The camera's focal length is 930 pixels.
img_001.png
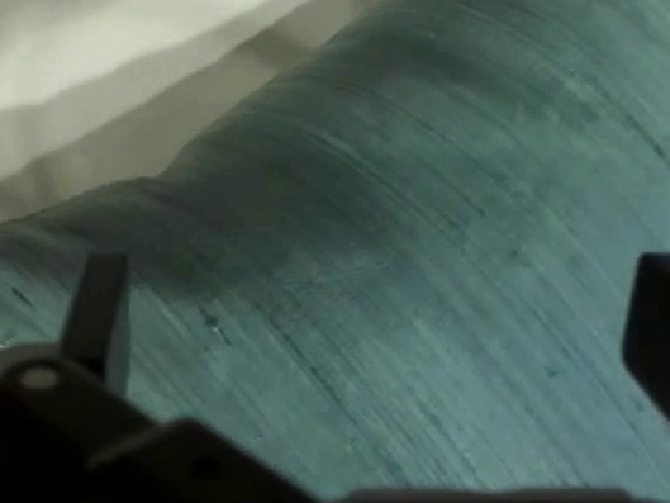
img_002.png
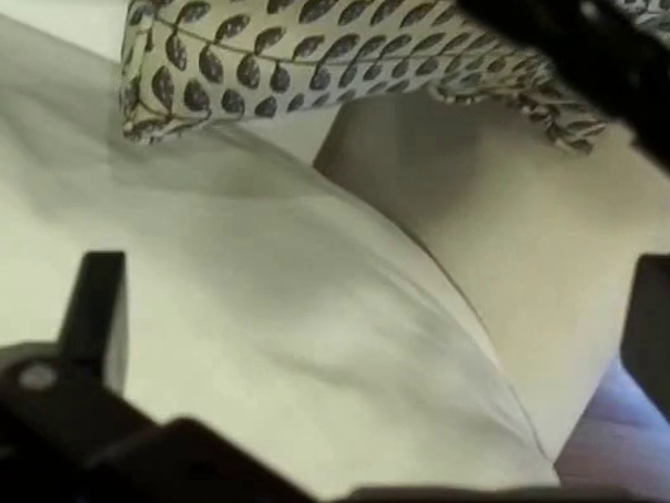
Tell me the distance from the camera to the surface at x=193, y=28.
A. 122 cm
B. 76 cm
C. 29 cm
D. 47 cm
D
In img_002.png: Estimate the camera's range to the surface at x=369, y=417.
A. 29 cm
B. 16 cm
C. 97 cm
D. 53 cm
D
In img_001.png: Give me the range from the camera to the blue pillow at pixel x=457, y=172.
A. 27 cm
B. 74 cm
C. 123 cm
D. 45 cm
A
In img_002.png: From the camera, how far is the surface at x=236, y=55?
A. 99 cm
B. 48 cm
B
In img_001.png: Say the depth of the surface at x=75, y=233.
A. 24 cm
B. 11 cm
A
